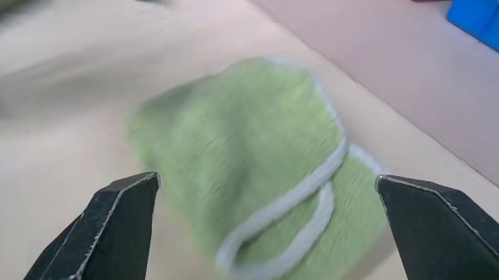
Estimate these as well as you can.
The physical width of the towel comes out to 19.5 cm.
